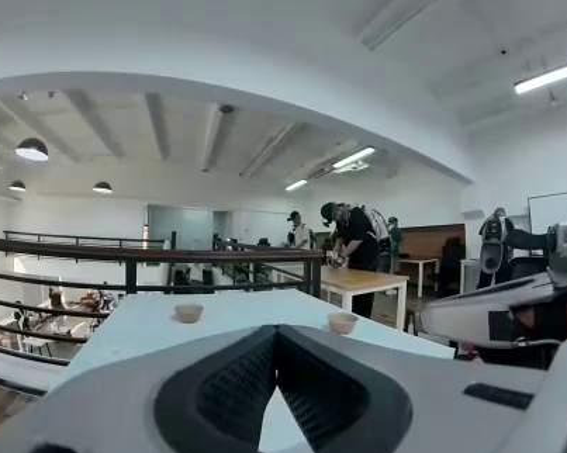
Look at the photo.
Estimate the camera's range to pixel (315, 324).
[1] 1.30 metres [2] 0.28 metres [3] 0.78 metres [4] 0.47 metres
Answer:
3
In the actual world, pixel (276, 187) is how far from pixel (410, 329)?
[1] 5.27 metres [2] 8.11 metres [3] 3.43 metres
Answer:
1
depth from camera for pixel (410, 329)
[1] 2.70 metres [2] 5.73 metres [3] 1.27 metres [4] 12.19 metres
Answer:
3
